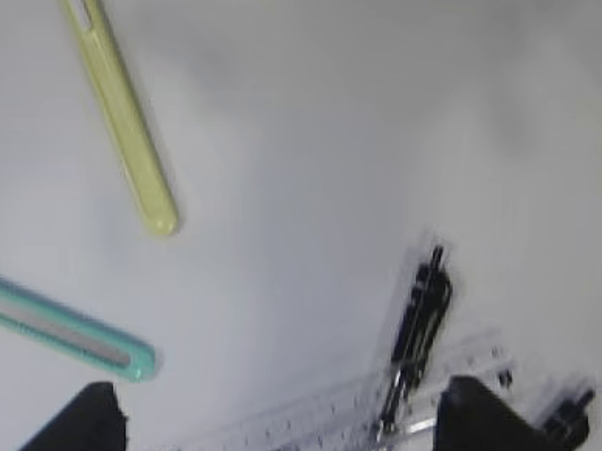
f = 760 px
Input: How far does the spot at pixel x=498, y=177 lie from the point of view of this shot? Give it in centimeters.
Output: 32.7
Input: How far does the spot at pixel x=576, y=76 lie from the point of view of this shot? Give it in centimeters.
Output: 32.7
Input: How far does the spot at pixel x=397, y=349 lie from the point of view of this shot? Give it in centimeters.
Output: 31.8
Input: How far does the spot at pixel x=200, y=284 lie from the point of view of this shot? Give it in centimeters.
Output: 33.2
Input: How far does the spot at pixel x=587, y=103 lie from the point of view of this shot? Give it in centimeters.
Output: 32.6
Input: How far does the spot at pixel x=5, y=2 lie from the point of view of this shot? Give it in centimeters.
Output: 34.2
